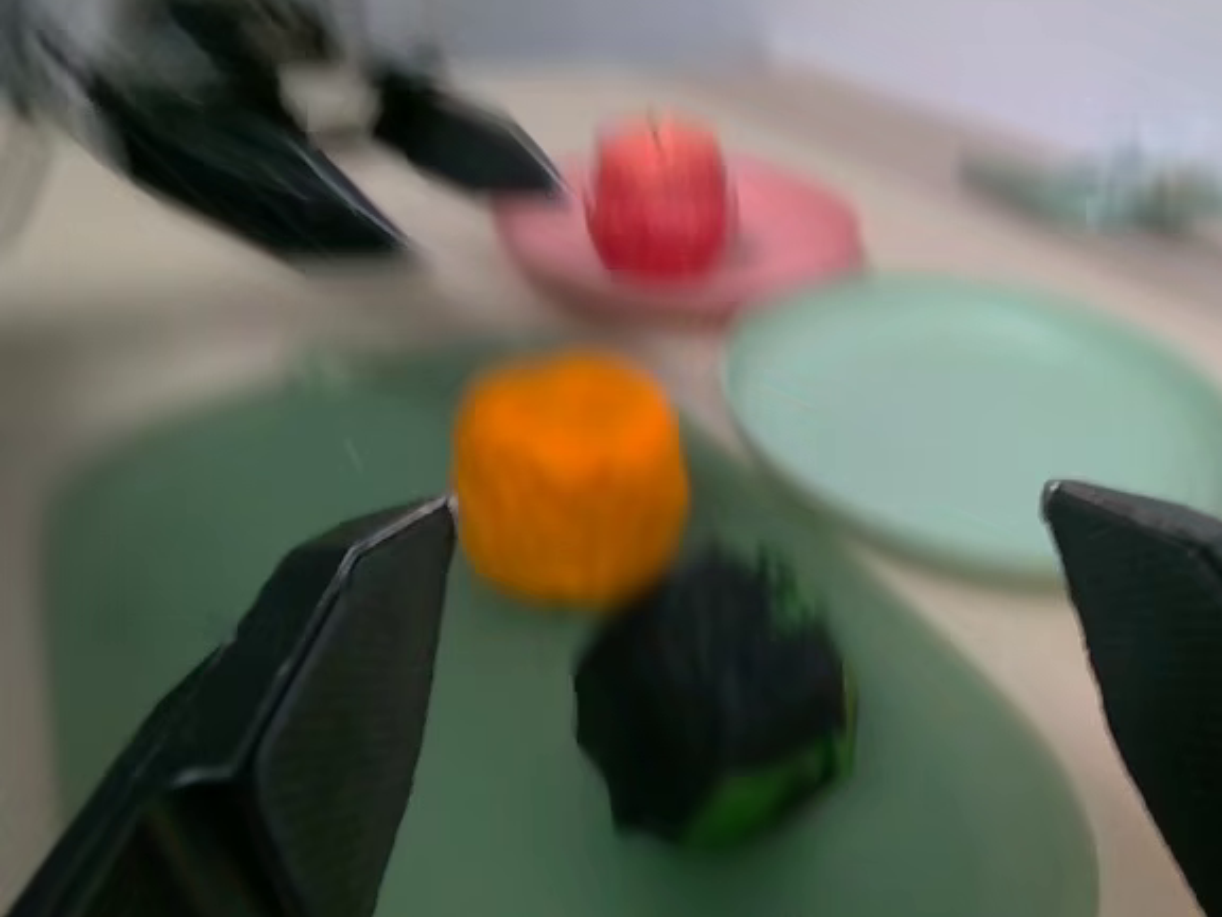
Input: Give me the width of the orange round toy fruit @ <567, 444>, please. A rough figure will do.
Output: roughly 65 millimeters
